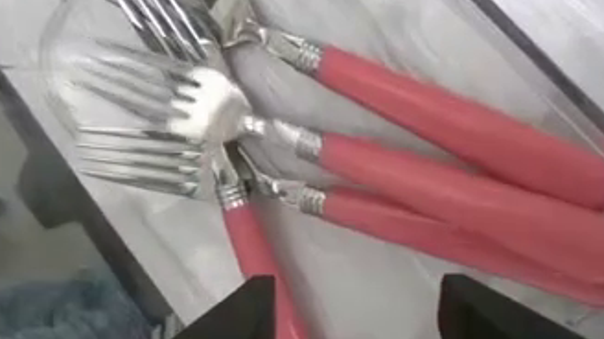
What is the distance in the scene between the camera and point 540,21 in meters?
0.181

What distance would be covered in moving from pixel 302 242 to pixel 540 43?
0.108m

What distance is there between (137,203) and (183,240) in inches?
1.06

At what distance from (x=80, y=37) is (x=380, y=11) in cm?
13.7

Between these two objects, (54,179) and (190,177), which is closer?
(190,177)

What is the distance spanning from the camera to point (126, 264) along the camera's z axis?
268 mm

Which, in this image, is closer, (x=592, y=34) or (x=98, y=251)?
(x=592, y=34)

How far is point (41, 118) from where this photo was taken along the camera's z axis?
0.279 metres

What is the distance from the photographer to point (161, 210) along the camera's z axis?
254 millimetres

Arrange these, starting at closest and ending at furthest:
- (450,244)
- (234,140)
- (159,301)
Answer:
(450,244), (234,140), (159,301)

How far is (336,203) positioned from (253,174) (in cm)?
3.7

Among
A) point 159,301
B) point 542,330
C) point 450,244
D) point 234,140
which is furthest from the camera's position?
point 159,301

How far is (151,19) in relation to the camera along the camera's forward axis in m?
0.243

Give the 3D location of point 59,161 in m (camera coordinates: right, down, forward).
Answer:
(-0.113, -0.004, 0.275)

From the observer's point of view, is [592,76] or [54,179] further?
[54,179]

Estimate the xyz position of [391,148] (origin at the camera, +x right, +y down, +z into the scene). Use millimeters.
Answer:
(31, -7, 207)

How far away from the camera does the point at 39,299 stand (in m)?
0.243

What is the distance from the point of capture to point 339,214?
210mm

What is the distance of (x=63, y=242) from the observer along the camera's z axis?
0.274 m

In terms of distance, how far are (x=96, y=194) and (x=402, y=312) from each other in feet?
0.478

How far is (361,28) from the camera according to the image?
8.12 inches

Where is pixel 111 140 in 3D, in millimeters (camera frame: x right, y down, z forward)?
(-83, -12, 260)

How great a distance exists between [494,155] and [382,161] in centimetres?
3.7
